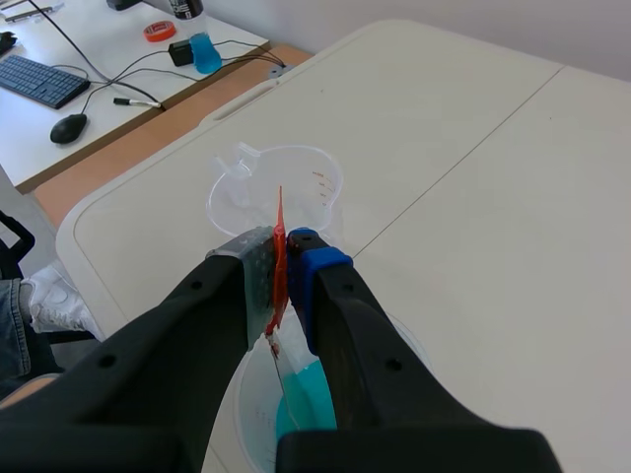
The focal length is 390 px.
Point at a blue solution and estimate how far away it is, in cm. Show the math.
Pixel: (207, 59)
Opposite edges: (193, 58), (214, 47)
Apparent span = √((214 - 193)² + (58 - 47)²) = 24 px
Real span ≈ 6.0 cm
Depth = focal length × real span / apparent span = 390 × 6.0 / 24 = 97.5 cm
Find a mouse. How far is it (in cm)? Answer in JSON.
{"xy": [66, 130], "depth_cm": 86.2}
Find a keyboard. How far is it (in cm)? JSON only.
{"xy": [51, 86], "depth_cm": 101.9}
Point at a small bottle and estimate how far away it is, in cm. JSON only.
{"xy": [189, 25], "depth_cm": 89.8}
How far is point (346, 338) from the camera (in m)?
0.076
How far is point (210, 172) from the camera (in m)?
0.413
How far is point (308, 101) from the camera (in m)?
0.470
